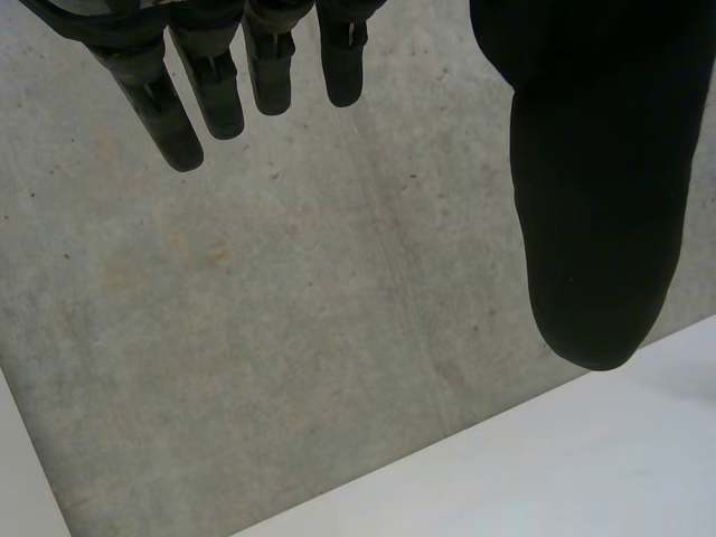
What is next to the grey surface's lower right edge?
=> A plain white surface
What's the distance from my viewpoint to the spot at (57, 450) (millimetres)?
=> 607
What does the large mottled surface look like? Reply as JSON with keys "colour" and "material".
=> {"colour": "grey", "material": "concrete-like"}
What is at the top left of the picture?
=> Black robotic fingers
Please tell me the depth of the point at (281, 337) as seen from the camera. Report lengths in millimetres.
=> 667
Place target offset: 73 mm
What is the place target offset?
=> 73 mm
